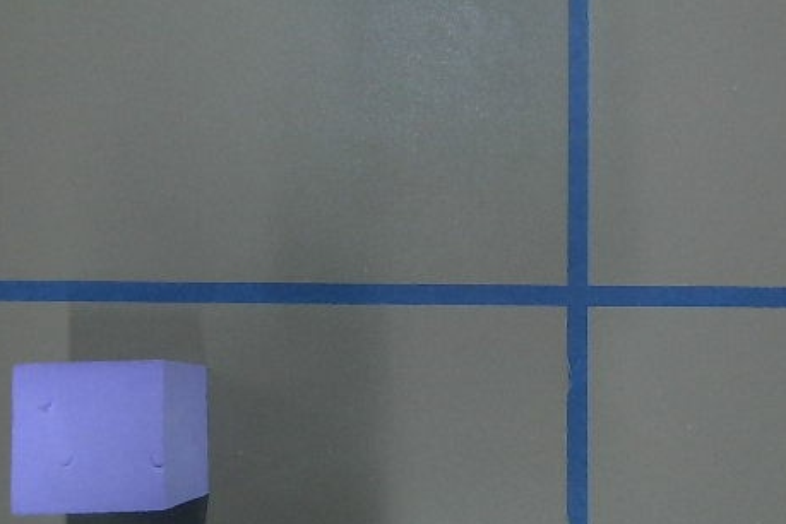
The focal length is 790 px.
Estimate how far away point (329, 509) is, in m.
0.38
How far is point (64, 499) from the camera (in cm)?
31.5
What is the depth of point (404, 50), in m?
0.39
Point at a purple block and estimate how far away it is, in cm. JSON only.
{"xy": [108, 439], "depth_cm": 31.7}
